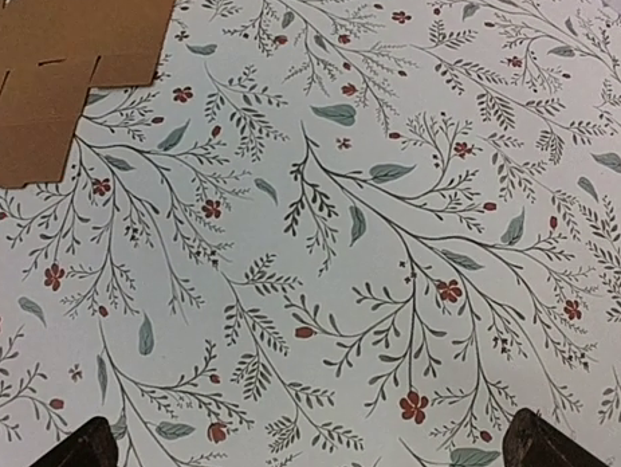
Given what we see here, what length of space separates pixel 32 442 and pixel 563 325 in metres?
0.357

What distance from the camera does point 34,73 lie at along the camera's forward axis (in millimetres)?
355

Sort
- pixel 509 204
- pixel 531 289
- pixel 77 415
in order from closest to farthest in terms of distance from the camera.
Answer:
pixel 77 415 → pixel 531 289 → pixel 509 204

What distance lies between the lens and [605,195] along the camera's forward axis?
0.303 m

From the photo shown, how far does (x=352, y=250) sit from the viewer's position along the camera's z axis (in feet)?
0.951

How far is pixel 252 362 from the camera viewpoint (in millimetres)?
264

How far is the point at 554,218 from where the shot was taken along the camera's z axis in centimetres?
29.6

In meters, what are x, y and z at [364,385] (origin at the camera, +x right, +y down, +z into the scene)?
(0.032, 0.090, 0.259)

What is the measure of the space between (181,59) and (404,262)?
0.794 ft

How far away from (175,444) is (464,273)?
0.209 m

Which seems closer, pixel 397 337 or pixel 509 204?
pixel 397 337

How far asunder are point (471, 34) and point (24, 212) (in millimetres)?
399

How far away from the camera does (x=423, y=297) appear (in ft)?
0.913

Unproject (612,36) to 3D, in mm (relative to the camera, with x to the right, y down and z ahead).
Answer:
(312, -197, 369)

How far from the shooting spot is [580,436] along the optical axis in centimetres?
24.1

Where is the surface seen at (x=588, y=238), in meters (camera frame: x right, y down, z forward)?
(0.201, 0.005, 0.290)

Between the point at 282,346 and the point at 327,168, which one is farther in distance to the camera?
the point at 327,168

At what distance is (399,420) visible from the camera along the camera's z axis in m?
0.251

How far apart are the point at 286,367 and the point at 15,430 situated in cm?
19.1

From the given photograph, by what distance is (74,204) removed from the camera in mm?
304

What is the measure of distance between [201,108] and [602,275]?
0.321 metres

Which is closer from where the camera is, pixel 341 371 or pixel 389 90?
pixel 341 371

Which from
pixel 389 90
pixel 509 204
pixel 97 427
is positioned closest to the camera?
pixel 97 427
